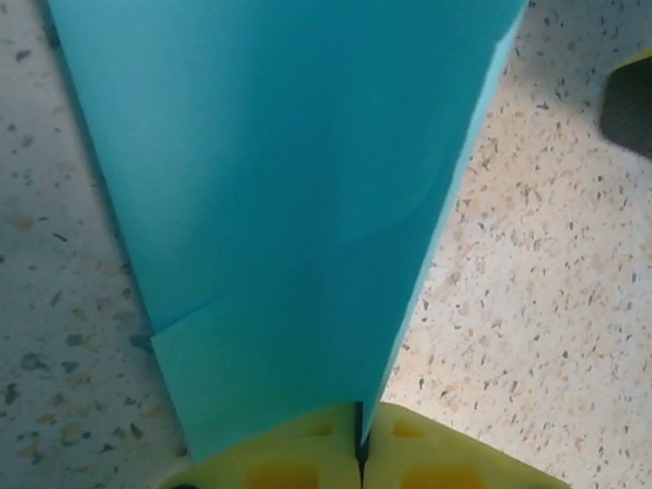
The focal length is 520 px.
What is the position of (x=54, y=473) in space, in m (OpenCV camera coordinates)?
(-0.041, 0.035, 0.081)

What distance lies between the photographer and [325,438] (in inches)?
2.99

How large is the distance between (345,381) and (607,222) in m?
0.11

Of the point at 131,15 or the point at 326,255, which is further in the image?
the point at 326,255

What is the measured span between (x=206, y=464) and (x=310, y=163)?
54mm

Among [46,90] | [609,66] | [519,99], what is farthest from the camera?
[609,66]

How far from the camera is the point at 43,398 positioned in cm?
7.9

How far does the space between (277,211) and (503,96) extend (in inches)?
2.80

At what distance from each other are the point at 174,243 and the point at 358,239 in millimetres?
35

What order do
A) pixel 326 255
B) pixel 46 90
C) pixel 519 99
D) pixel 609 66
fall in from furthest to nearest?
1. pixel 609 66
2. pixel 519 99
3. pixel 326 255
4. pixel 46 90

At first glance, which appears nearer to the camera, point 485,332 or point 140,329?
point 140,329

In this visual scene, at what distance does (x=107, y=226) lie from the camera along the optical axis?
0.268 feet

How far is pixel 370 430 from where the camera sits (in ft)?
0.25

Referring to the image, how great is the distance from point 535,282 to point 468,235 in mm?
33

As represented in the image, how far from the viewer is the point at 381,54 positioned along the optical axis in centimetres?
10.0

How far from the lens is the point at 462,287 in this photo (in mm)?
128

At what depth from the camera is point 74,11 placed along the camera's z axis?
7.4 centimetres

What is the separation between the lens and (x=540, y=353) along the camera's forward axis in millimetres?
151

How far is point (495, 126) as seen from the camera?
0.423ft

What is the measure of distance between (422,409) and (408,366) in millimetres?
13

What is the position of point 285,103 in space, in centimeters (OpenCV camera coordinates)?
(-0.7, -2.5, 9.4)

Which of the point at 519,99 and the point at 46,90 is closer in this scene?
the point at 46,90

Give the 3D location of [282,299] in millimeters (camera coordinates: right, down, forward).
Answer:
(-8, 10, 99)
